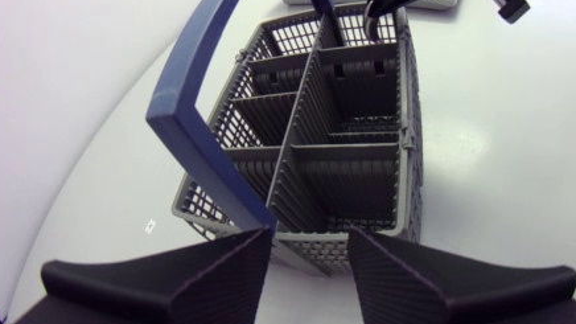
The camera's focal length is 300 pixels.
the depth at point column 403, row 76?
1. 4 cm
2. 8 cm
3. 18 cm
3. 18 cm
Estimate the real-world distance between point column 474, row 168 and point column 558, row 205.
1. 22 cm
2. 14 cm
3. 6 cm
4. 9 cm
4. 9 cm
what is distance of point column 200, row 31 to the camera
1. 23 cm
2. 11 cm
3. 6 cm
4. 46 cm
2. 11 cm
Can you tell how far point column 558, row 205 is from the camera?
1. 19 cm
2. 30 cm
1. 19 cm
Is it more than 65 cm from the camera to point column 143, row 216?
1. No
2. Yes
1. No
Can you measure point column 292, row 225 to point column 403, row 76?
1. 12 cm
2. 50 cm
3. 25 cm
1. 12 cm
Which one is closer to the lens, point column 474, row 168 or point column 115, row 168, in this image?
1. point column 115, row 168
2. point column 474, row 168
2. point column 474, row 168
